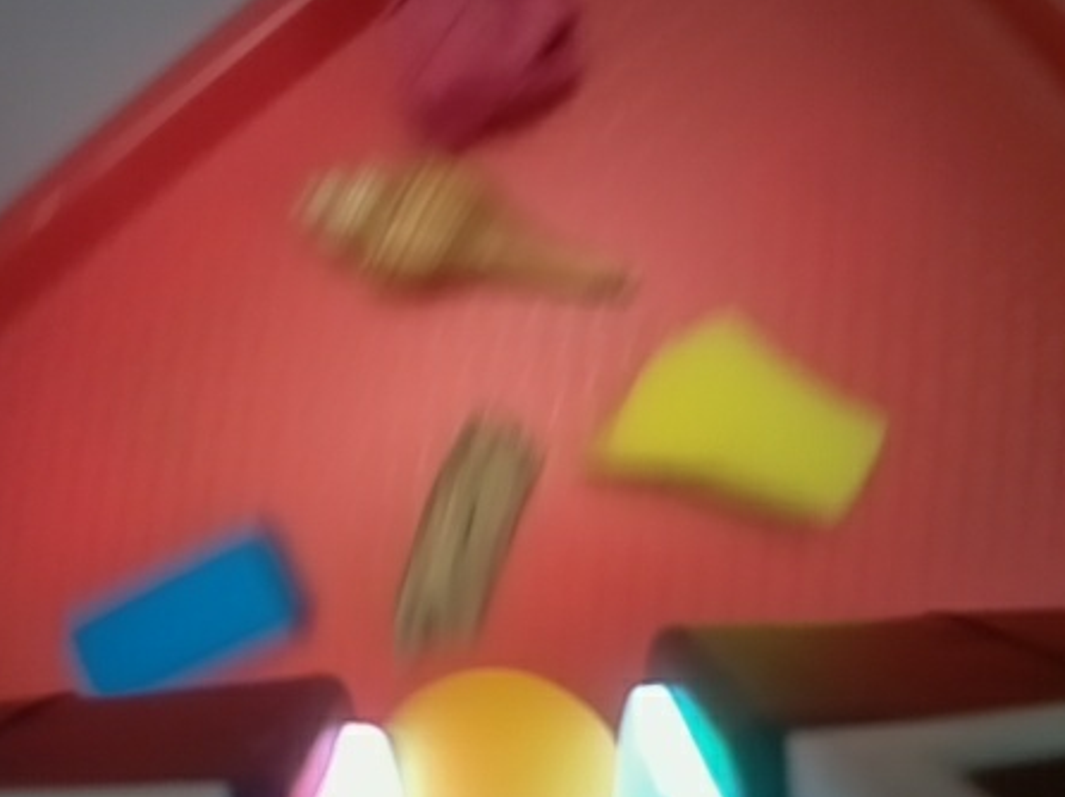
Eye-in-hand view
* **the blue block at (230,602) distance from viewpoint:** 19.9 cm.
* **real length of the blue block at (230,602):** 6.2 cm.
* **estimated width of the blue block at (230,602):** 2.7 cm.
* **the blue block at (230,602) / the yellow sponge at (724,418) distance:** 12.9 cm.
